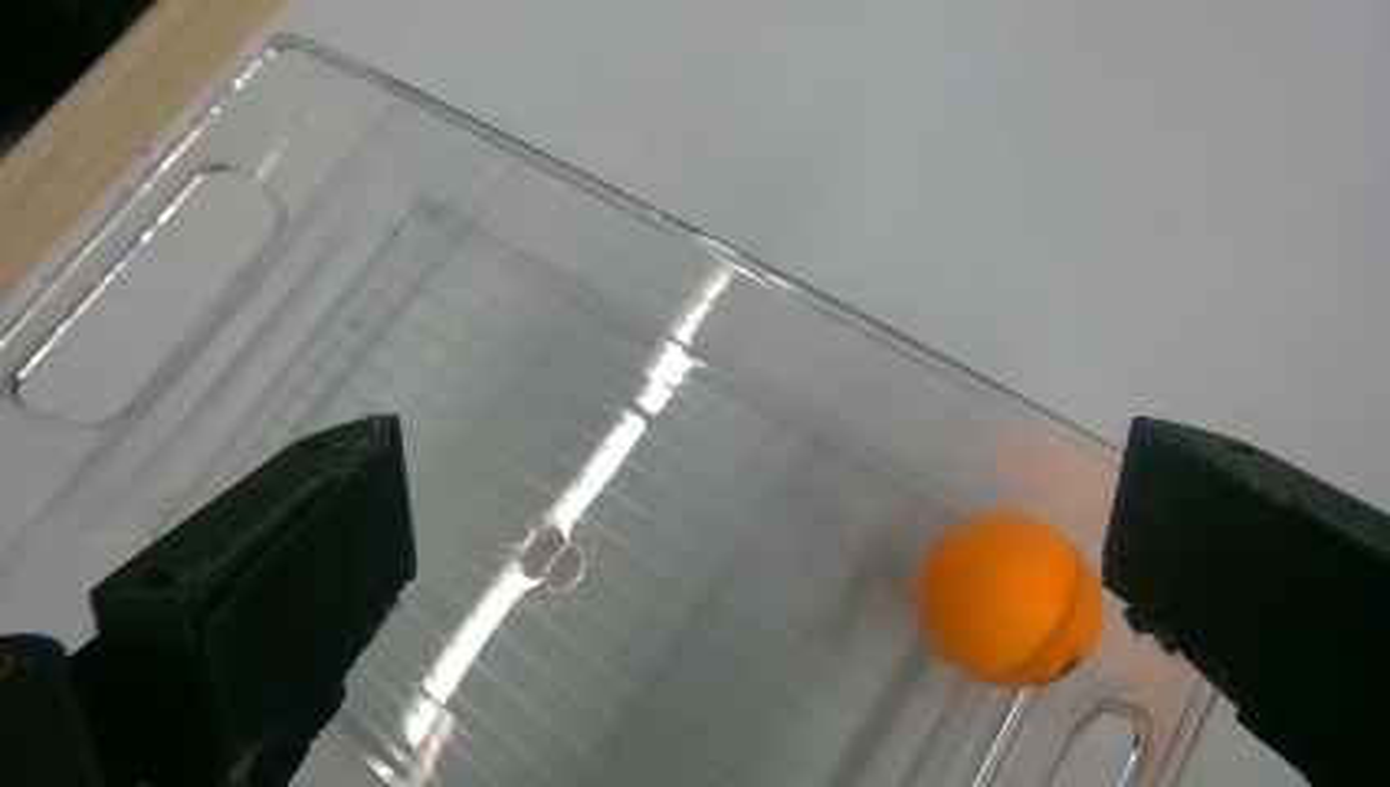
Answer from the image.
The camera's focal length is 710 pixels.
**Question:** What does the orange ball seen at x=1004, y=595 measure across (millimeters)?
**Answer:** Somewhere near 40 mm.

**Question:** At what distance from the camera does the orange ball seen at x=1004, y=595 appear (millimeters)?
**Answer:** 160 mm or so.

